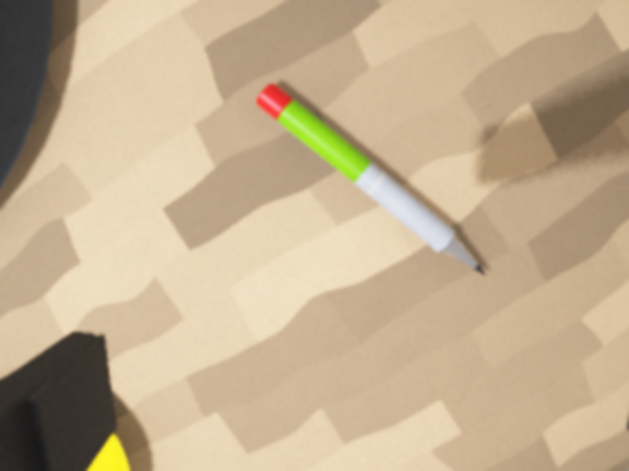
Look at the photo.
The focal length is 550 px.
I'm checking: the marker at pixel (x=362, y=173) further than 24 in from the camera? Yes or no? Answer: No
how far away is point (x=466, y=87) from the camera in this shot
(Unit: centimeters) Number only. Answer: 27.0
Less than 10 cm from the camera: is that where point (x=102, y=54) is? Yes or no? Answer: No
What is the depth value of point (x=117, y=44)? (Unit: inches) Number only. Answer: 10.8
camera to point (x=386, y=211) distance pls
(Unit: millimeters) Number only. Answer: 282
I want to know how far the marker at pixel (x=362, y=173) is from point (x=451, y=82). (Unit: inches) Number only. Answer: 2.6
